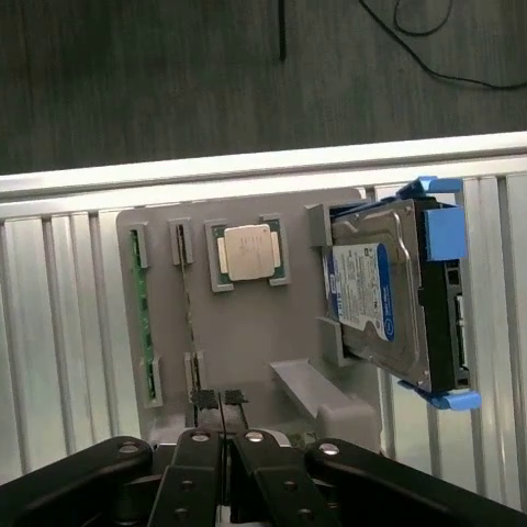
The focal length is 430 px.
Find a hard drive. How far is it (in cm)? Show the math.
Pixel: (392, 258)
Edges: (393, 200), (398, 375)
Size in pixels = √((398 - 393)² + (375 - 200)²) = 175 px
Physical size ≈ 10.1 cm
Depth = focal length × physical size / size in pixels = 430 × 10.1 / 175 = 24.8 cm
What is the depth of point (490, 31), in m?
1.275
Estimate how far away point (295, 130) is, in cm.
123.4
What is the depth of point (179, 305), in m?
0.362
